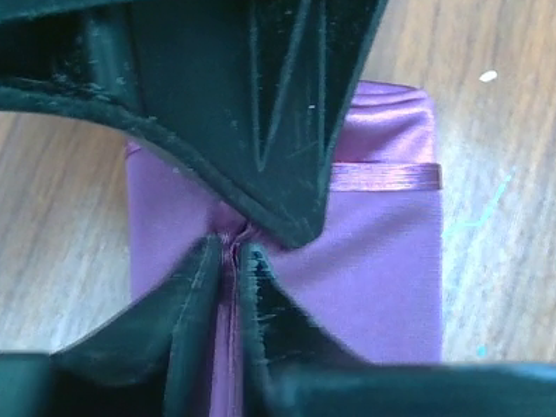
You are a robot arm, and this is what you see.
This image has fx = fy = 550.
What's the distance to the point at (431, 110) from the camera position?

Approx. 0.177 m

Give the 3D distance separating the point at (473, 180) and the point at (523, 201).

Approx. 0.018 m

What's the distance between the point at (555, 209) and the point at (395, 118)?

Approx. 0.066 m

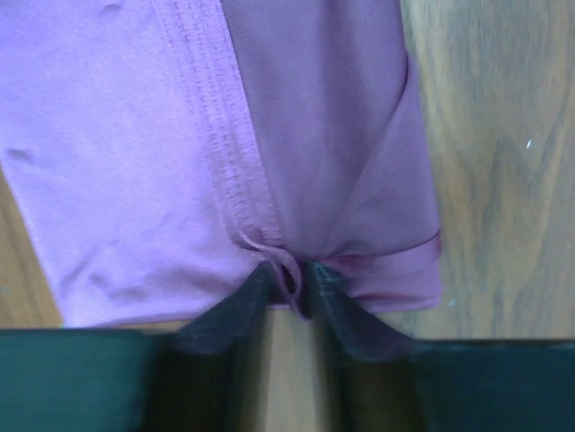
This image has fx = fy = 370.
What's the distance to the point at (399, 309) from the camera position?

Approx. 0.143 m

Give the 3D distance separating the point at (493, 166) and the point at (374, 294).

Approx. 0.063 m

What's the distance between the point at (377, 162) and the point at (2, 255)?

Approx. 0.189 m

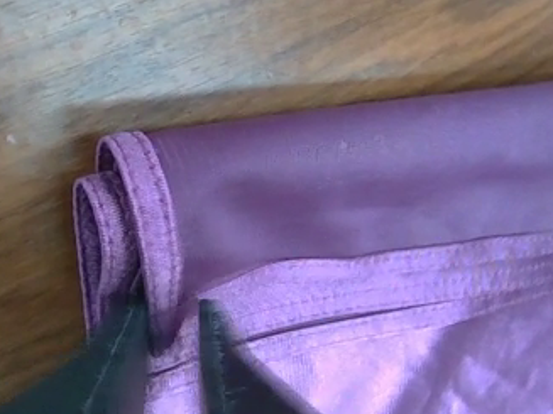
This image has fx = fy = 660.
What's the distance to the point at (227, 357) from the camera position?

Approx. 0.104 m

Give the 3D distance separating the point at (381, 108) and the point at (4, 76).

Approx. 0.093 m

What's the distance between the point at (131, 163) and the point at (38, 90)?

Approx. 0.025 m

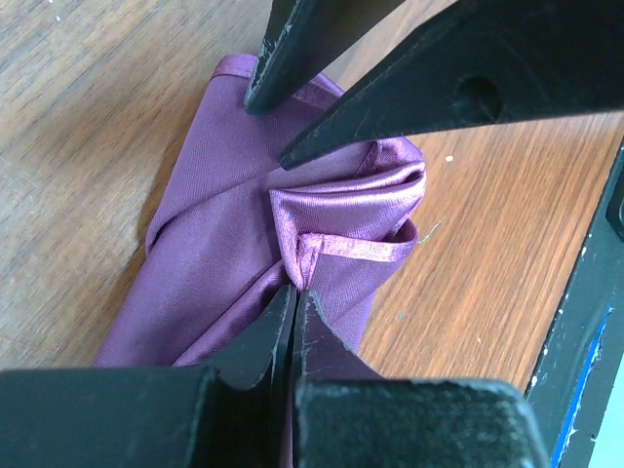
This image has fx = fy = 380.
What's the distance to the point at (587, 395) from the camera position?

Approx. 0.303 m

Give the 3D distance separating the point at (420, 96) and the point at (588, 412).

Approx. 0.352 m

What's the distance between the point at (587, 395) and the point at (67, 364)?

Approx. 0.360 m

